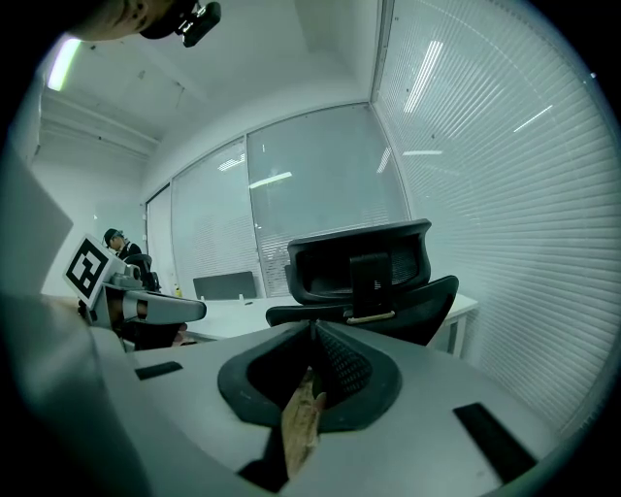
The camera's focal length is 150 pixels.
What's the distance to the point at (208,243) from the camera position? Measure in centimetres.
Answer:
Approx. 129.1 centimetres.
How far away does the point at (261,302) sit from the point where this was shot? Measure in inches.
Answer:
Approx. 42.2 inches.
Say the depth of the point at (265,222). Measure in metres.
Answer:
Approx. 1.177 metres.
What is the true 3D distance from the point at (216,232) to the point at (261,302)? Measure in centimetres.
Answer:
Approx. 80.6 centimetres.
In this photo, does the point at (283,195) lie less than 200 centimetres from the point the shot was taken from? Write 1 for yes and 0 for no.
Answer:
1
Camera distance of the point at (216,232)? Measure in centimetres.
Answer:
Approx. 126.8 centimetres.
